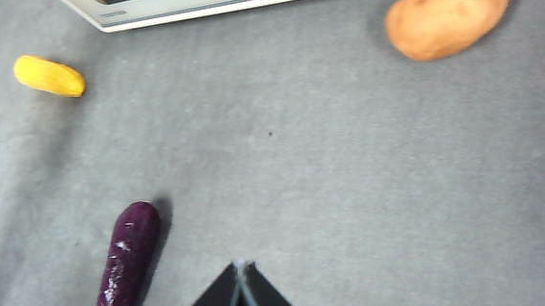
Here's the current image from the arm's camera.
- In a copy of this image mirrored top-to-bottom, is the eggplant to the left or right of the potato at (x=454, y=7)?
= left
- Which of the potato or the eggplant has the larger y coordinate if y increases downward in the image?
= the eggplant
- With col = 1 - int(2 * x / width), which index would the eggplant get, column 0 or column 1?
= column 1
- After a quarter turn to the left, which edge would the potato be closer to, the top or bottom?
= top
